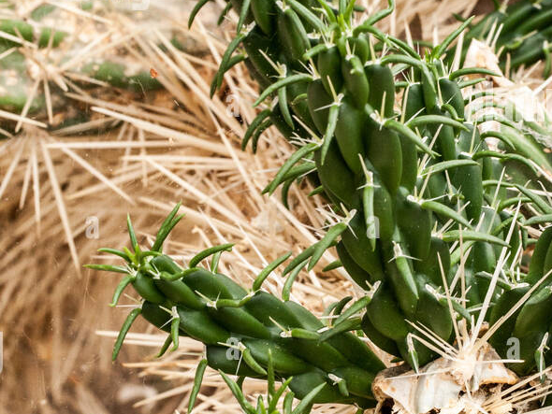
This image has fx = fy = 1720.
Camera-to-green cactus stem segment at [243, 323] range? Its depth is about 39.4 cm.
In this picture, how far from the camera is the surface at [219, 123]? Its depth is about 51.6 cm.
distance camera the surface at [83, 362] Estimated at 54.6 cm.
Estimate how far from the lens the surface at [424, 315] is. Maybe 39.6 cm.
